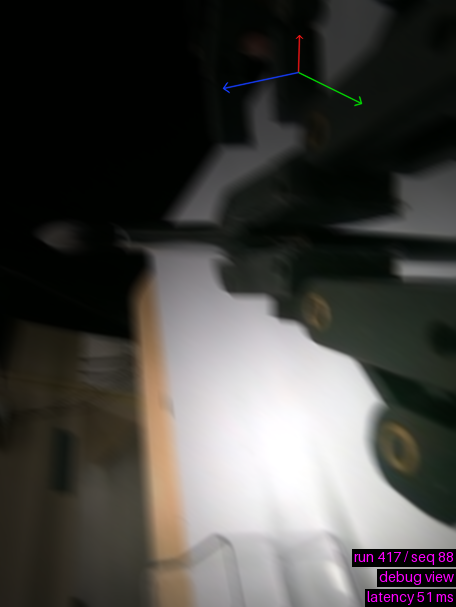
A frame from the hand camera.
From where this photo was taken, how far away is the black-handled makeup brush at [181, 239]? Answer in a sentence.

The depth is 3.6 in.

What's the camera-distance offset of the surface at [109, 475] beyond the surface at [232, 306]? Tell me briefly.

Roughly 60.0 in.

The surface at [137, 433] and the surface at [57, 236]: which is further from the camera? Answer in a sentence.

It's the surface at [137, 433].

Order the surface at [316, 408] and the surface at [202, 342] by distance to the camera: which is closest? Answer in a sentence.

The nearer one is the surface at [316, 408].

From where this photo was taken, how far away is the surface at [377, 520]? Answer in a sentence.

That's 9.6 in.

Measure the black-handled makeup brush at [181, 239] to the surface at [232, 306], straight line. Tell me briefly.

About 13.1 in, straight-line.

